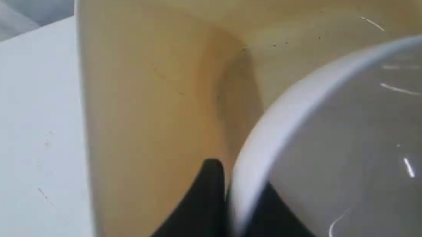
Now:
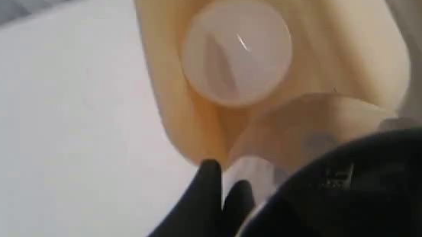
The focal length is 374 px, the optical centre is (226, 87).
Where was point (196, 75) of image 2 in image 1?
hidden
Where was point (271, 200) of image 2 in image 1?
on the gripper
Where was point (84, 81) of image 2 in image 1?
[41, 162]
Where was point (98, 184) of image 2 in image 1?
out of view
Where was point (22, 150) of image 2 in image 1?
out of view
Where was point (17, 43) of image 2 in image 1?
out of view
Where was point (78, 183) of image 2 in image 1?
out of view
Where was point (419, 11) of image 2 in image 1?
out of view
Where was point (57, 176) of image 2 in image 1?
out of view
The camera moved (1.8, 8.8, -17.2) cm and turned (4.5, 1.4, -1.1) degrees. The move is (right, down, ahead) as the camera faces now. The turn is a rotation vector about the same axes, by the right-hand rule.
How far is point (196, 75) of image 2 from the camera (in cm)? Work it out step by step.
In image 1: hidden, so can't triangulate
Depth by eye ≈ 38.8 cm
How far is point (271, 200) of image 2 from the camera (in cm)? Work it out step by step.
In image 1: it moves with the camera, so can't triangulate
Depth by eye ≈ 9.0 cm
